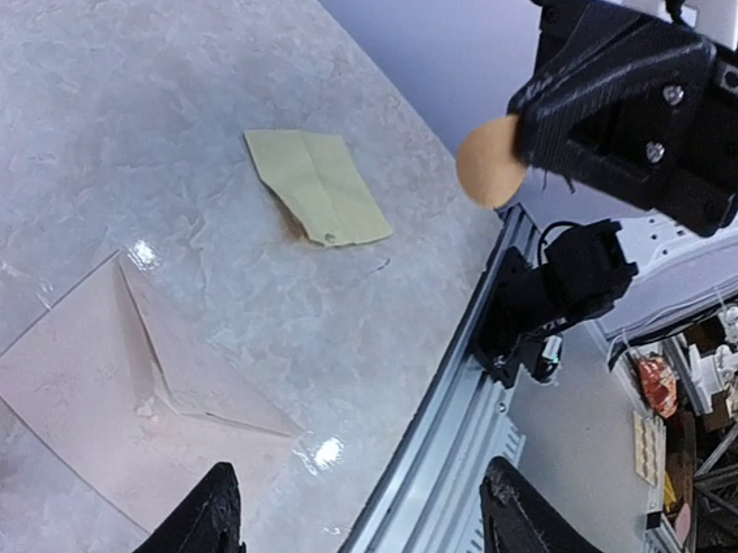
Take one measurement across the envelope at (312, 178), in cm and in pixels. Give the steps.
True size ≈ 11.6 cm
Opposite edges: (285, 130), (349, 245)
Size in pixels = √((349 - 285)² + (245 - 130)²) = 132 px
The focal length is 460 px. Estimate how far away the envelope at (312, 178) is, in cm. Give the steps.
Depth = focal length · true size / size in pixels = 460 · 11.6 / 132 = 40.4 cm
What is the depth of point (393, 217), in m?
0.442
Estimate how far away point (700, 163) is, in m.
0.127
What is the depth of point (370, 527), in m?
0.278
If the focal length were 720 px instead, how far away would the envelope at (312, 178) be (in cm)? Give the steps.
Depth = focal length · true size / size in pixels = 720 · 11.6 / 132 = 63.3 cm
